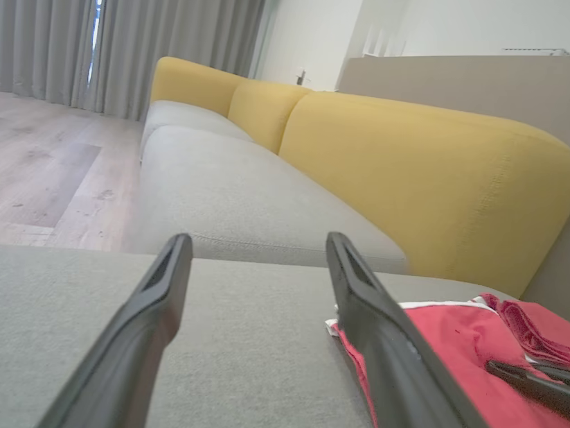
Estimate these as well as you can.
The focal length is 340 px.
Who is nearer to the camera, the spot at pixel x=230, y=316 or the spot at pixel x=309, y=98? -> The spot at pixel x=230, y=316.
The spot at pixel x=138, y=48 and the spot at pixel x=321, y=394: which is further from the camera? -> The spot at pixel x=138, y=48.
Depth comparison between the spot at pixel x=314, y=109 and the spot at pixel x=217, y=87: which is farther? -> The spot at pixel x=217, y=87.
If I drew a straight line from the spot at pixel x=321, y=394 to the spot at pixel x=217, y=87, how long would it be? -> 2.70 m.
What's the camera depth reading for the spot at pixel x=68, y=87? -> 3.00 m.
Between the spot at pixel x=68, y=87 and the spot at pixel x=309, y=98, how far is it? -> 2.68 m.
